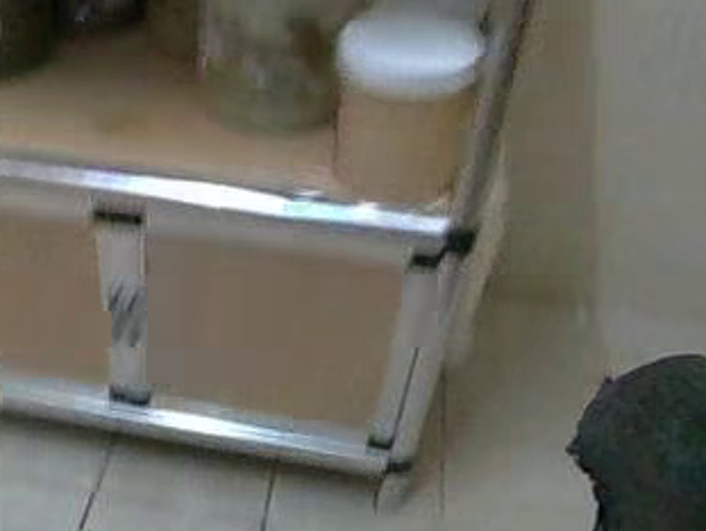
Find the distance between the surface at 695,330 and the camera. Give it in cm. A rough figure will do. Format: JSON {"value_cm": 123}
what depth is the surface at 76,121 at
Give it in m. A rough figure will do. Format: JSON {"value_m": 0.83}
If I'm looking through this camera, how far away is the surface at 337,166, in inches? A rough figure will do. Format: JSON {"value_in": 31}
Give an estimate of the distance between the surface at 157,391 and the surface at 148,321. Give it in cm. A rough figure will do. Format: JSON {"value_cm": 9}
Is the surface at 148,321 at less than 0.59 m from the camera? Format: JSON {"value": false}
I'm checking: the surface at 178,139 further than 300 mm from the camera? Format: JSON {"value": true}
